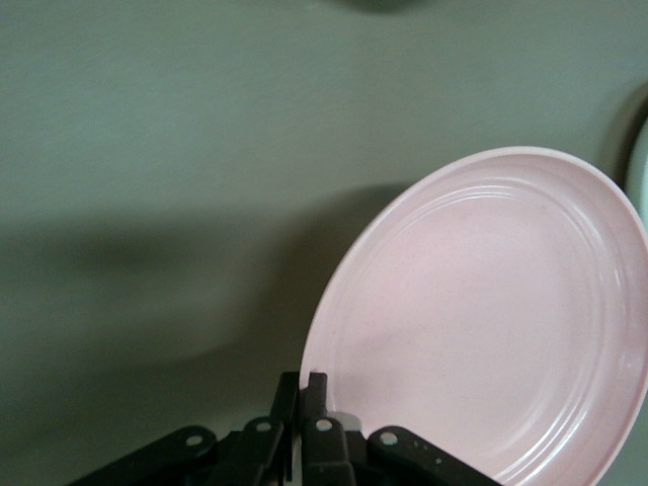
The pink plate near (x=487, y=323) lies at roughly 18.4 cm from the camera.
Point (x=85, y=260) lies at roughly 17.9 cm from the camera.
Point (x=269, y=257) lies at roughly 21.7 cm from the camera.
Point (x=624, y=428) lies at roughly 18.7 cm from the camera.
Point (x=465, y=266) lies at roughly 17.4 cm from the camera.
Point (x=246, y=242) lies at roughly 21.0 cm from the camera.
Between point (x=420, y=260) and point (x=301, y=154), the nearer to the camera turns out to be point (x=420, y=260).
